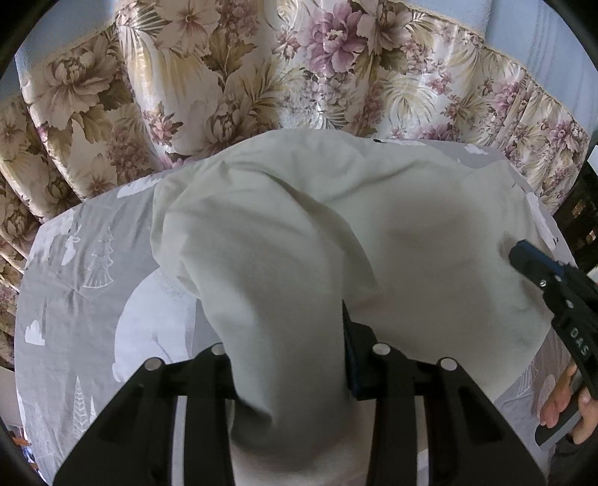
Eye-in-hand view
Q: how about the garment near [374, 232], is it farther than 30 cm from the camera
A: no
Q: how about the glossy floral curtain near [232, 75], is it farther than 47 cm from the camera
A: no
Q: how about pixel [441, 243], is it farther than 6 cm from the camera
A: yes
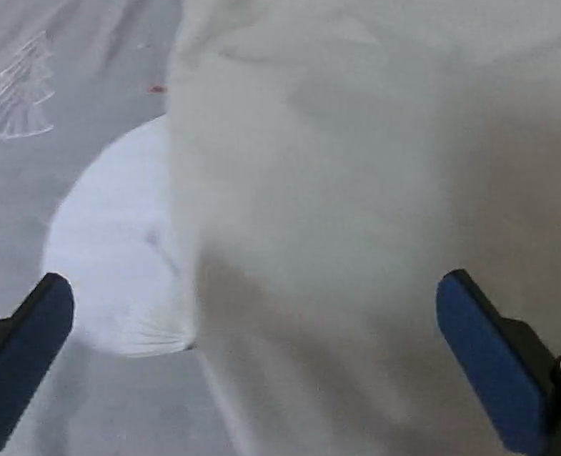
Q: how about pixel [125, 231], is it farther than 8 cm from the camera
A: yes
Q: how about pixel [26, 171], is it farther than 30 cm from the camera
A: no
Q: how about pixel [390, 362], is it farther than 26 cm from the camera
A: no
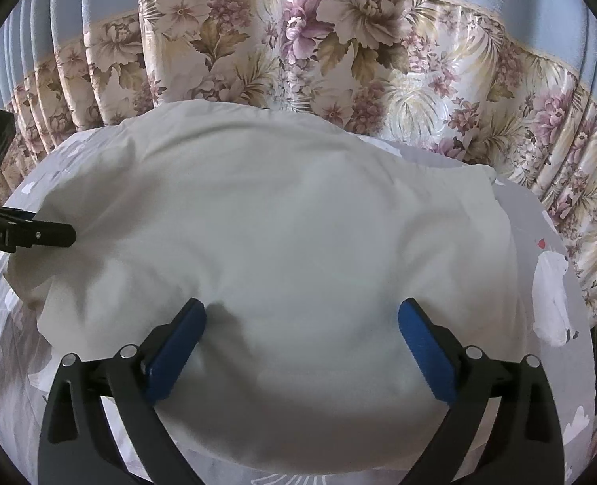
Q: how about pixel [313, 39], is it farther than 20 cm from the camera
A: yes
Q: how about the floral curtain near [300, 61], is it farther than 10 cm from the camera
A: yes
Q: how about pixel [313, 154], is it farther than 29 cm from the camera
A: no
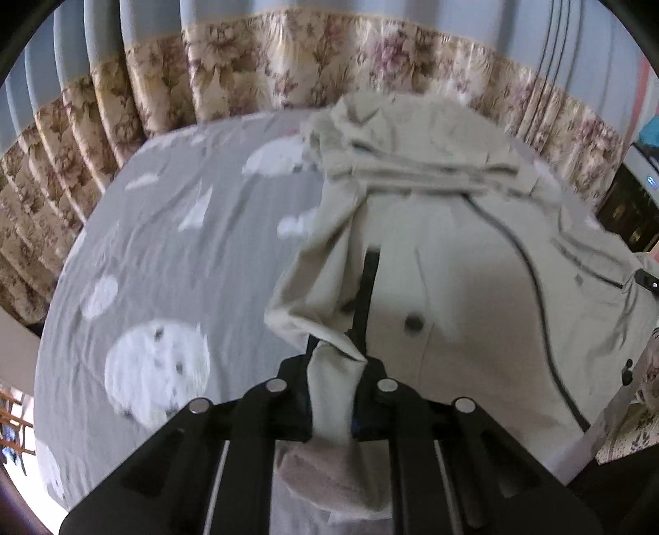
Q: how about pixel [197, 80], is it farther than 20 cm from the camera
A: yes
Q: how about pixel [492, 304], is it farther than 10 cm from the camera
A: yes
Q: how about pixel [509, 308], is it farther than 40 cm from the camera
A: no
